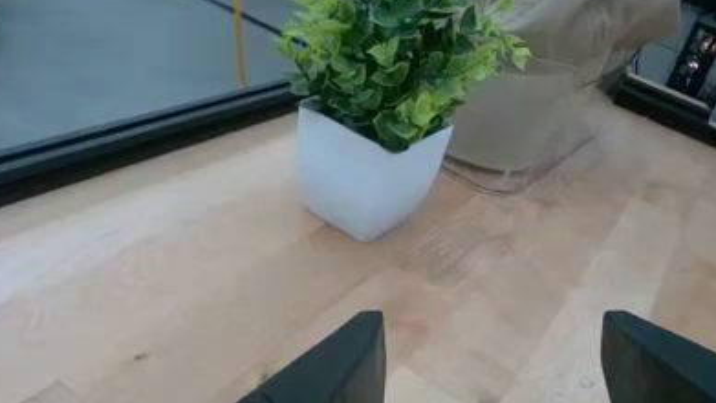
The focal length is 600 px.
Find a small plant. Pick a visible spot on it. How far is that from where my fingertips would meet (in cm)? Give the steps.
Where the fingertips would meet: pixel (486, 330), depth ≈ 11.0 cm
Small plant: pixel (392, 43), depth ≈ 27.6 cm
Forward = object depth - fingertip depth = 27.6 - 11.0 = 16.6 cm
Right of the fingertips ≈ -2.8 cm
Down from the fingertips ≈ -10.4 cm
Straight-line distance = √(forward² + right² + down²) = √(16.6² + (-2.8)² + (-10.4)²) = 19.8 cm
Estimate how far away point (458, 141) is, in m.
0.455
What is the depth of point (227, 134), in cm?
41.6
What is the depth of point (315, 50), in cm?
28.7
